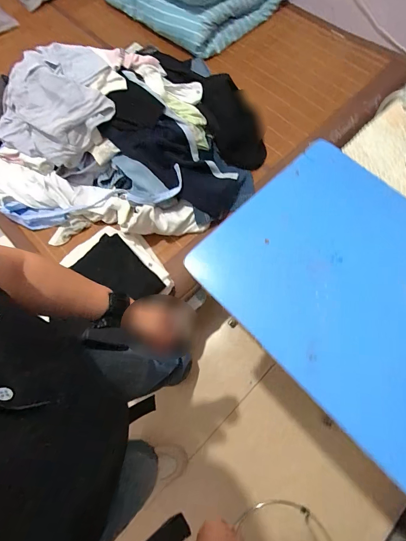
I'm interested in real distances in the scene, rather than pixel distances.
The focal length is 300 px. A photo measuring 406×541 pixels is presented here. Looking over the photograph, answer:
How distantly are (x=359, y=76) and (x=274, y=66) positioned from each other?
347 millimetres

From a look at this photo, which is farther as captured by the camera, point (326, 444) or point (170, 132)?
point (326, 444)

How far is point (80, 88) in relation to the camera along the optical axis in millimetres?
797

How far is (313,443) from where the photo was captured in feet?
3.535

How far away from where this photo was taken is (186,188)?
905 millimetres

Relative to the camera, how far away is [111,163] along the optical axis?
0.891 meters

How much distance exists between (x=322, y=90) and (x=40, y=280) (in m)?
1.239

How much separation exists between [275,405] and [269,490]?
265 mm

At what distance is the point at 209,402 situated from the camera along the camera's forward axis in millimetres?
1187

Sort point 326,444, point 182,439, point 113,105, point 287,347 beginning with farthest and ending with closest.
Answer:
point 182,439 > point 326,444 > point 113,105 > point 287,347

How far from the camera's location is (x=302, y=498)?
1048mm

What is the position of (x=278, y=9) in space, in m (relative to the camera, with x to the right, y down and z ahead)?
(0.350, -1.193, 1.263)

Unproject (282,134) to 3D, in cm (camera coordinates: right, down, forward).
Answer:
(29.8, -50.5, 105.3)

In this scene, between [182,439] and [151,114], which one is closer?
[151,114]

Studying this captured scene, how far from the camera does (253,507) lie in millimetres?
1069

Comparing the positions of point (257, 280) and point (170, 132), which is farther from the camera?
point (170, 132)

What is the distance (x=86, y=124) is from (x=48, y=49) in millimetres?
268

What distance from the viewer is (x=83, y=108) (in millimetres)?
808

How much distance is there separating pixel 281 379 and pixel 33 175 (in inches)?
42.63

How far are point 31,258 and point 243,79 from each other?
1.216 m

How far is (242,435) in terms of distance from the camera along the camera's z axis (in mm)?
1148

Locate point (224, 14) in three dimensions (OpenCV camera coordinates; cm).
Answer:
(9.4, -108.3, 119.2)

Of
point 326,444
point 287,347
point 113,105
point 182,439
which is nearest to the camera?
point 287,347
